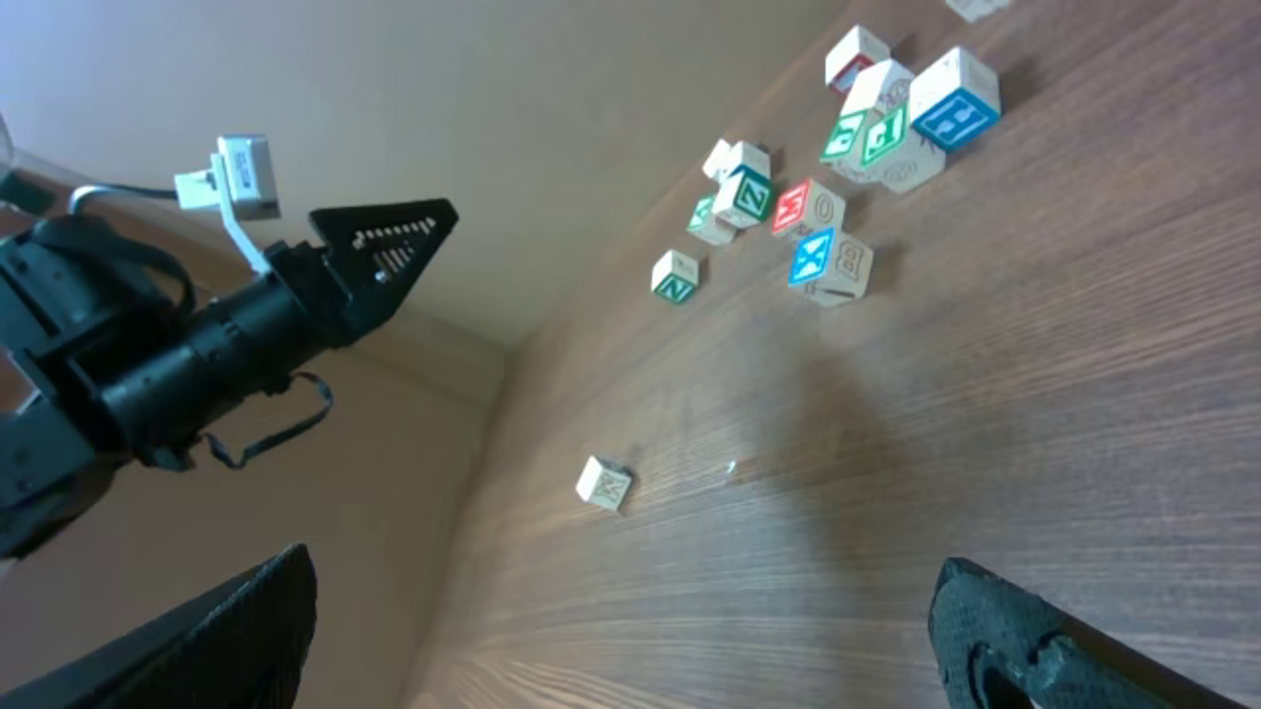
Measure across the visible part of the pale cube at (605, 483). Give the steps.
Actual size ≈ 3.9 cm
Edges: (581, 473), (626, 493)
Size in the image = √((626 - 581)² + (493 - 473)²) = 49 px
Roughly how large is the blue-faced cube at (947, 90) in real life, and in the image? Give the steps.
Actual size ≈ 4.3 cm
Edges: (929, 67), (981, 134)
Size in the image = √((981 - 929)² + (134 - 67)²) = 85 px
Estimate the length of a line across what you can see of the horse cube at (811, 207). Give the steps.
Actual size ≈ 4.0 cm
Edges: (777, 207), (844, 207)
Size in the image = 844 - 777 = 67 px
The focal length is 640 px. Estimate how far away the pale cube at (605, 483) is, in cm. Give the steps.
Distance = focal length · actual size / size in the image = 640 · 3.9 / 49 = 50.9 cm
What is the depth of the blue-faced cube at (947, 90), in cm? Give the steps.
Distance = focal length · actual size / size in the image = 640 · 4.3 / 85 = 32.4 cm
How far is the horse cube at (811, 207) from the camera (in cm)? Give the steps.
Distance = focal length · actual size / size in the image = 640 · 4.0 / 67 = 38.2 cm
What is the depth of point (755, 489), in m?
0.36
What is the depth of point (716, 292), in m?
0.51
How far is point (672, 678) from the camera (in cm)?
36.2
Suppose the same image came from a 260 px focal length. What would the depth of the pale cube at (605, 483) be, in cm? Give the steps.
Distance = focal length · actual size / size in the image = 260 · 3.9 / 49 = 20.7 cm
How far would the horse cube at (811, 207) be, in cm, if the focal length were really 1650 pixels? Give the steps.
Distance = focal length · actual size / size in the image = 1650 · 4.0 / 67 = 98.5 cm
